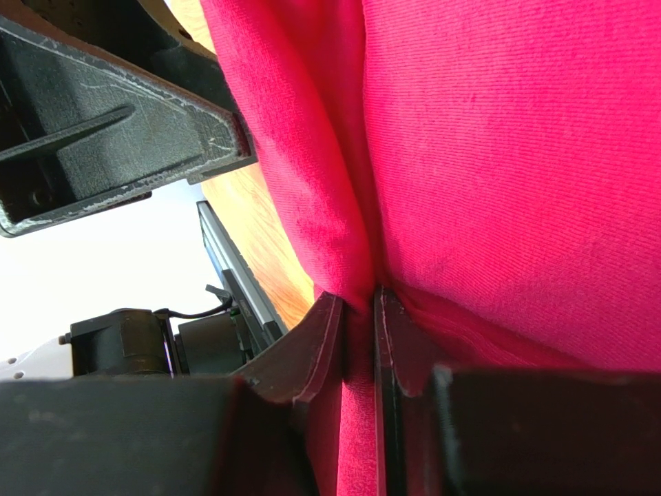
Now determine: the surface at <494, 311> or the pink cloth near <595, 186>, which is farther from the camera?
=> surface at <494, 311>
